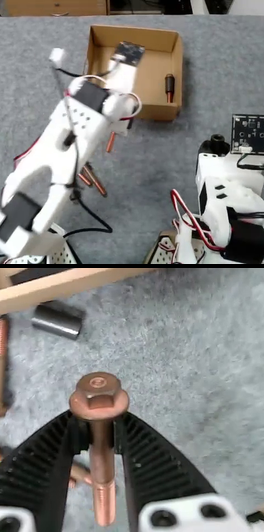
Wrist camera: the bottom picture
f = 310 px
> What's the minimum gripper opening that fits around the loose sleeve at [57, 319]? (Unit: cm)
Approx. 3.6 centimetres
> Which of the loose sleeve at [57, 319] or the copper bolt at [98, 398] is the shorter distance from the camera?
The copper bolt
> how far between the loose sleeve at [57, 319] and the copper bolt at [98, 398]
(Unit: cm)
Approx. 12.5 centimetres
